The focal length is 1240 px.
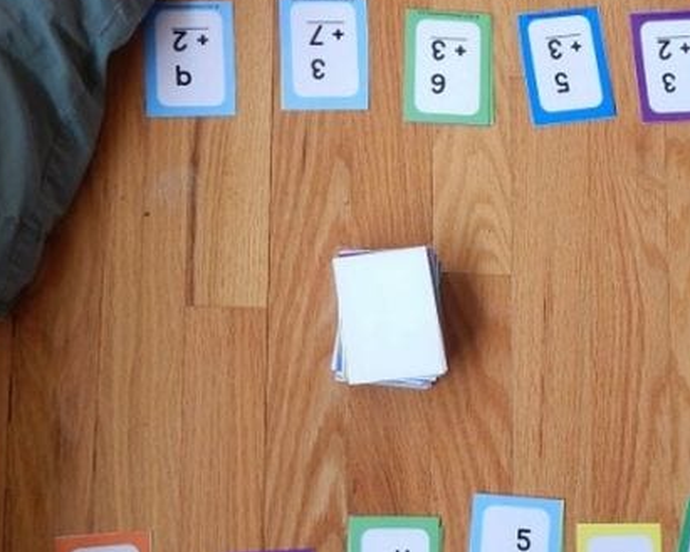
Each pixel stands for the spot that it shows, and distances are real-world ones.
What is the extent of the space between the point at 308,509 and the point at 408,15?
481 millimetres

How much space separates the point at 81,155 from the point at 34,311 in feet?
0.50

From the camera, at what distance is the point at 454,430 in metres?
1.14

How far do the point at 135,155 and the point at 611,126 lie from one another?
456 mm

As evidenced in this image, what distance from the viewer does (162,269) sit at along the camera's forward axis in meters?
1.17

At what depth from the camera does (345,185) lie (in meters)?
1.18

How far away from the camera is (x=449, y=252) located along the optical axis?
3.84 ft

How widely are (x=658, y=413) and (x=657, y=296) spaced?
112 millimetres

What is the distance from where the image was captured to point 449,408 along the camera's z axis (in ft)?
3.76

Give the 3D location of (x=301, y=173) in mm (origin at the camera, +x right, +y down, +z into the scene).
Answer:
(-41, -97, 1181)

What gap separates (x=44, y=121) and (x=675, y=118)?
23.2 inches

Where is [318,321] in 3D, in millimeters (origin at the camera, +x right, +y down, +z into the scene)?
(-25, 42, 1155)

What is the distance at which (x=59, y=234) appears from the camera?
117 cm

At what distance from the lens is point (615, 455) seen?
1.14 meters

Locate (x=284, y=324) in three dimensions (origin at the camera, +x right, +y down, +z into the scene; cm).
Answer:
(-6, 5, 116)

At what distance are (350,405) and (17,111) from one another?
1.28 feet

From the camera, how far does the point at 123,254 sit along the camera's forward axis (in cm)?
117

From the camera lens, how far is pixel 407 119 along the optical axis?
3.90 ft
